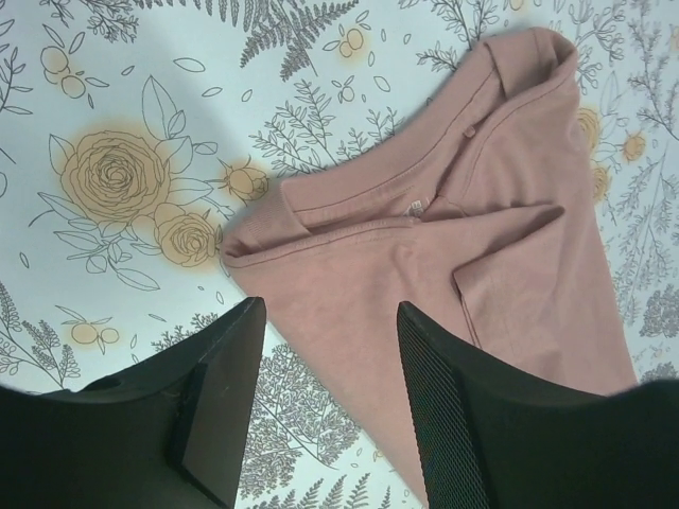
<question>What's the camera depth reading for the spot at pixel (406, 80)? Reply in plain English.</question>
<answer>That's 20.9cm.</answer>
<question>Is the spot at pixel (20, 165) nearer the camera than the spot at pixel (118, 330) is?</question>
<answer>yes</answer>
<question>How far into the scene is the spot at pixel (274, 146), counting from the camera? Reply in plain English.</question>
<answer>Looks like 19.8cm.</answer>
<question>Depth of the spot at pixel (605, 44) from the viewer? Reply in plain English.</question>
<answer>Roughly 24.4cm from the viewpoint.</answer>
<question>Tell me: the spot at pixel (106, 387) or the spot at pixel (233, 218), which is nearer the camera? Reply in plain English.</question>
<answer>The spot at pixel (106, 387) is the nearer one.</answer>
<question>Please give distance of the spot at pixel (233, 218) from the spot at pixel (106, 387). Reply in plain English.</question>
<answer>Somewhere around 13.9cm.</answer>
